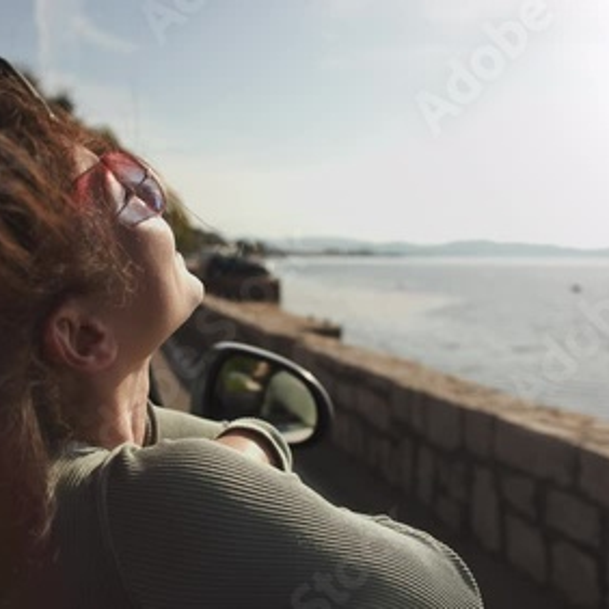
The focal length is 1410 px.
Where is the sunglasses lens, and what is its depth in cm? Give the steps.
Position in the image: (137, 188)
Edge pixels: (117, 154), (150, 217)
Size in pixels = √((150 - 117)² + (217 - 154)²) = 71 px
Actual size ≈ 5.9 cm
Distance from the camera = focal length × actual size / size in pixels = 1410 × 5.9 / 71 = 117.2 cm
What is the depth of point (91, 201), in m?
1.12
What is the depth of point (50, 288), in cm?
107.6
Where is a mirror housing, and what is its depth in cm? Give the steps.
Position in the image: (264, 394)
Edge pixels: (208, 370), (331, 420)
Size in pixels = √((331 - 208)² + (420 - 370)²) = 133 px
Actual size ≈ 17.8 cm
Distance from the camera = focal length × actual size / size in pixels = 1410 × 17.8 / 133 = 188.7 cm
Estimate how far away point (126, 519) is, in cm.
101.1
